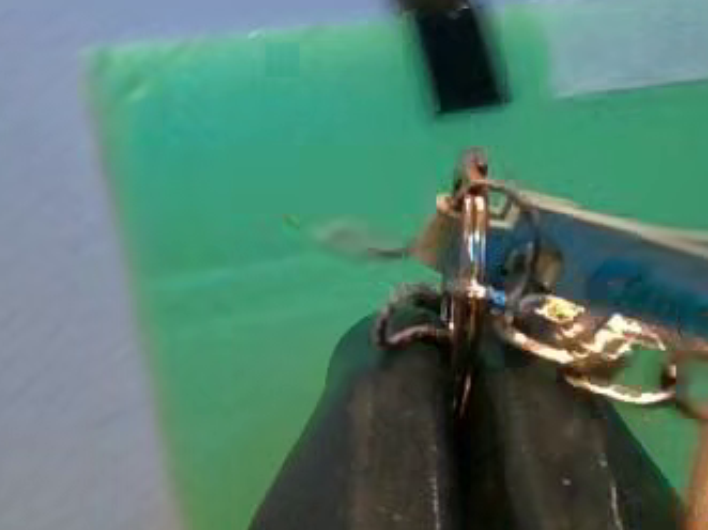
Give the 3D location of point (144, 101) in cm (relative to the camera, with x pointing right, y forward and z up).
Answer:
(-4.6, 19.1, 3.6)

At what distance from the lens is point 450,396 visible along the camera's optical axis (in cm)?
7.8

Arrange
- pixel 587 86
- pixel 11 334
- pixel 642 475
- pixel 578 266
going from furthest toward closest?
pixel 587 86 > pixel 11 334 > pixel 578 266 > pixel 642 475

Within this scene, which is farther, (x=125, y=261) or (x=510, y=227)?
(x=125, y=261)

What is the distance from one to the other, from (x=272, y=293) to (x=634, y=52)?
124mm

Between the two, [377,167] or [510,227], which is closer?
[510,227]

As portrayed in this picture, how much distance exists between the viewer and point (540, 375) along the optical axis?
0.077 metres

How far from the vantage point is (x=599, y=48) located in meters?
0.236

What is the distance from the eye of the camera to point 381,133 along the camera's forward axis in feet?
0.685

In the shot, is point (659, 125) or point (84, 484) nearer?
point (84, 484)

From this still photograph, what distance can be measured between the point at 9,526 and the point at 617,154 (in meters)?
0.174

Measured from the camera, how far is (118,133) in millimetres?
189

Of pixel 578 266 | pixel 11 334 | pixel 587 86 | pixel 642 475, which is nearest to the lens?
pixel 642 475

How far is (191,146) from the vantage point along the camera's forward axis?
0.194m

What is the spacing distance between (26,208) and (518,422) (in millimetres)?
142

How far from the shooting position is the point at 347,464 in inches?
2.65

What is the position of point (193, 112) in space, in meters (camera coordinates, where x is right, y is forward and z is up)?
(-0.036, 0.194, 0.034)

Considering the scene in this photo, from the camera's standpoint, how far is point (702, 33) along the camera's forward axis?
25.0 centimetres

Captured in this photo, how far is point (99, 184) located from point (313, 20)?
0.206ft

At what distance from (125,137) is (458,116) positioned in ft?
0.266

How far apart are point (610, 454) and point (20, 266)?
148 millimetres

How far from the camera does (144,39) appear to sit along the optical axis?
7.54 inches

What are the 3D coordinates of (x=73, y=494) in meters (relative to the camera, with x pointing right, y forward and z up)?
(-0.059, 0.187, -0.049)
